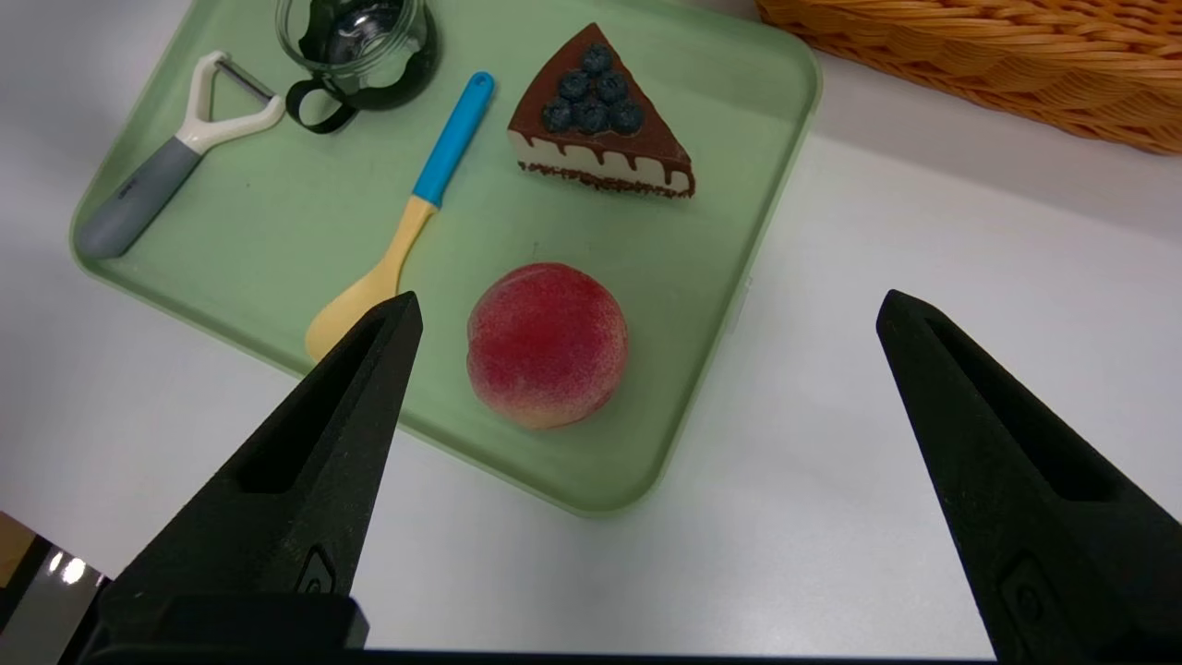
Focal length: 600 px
Width-wise, the peach near column 548, row 331 comes in at 66 mm.
Between the peach near column 548, row 331 and the peeler near column 104, row 236, the lens is nearest to the peach.
Between the light orange basket near column 1068, row 63 and the green tray near column 272, row 229, the lens is nearest to the light orange basket.
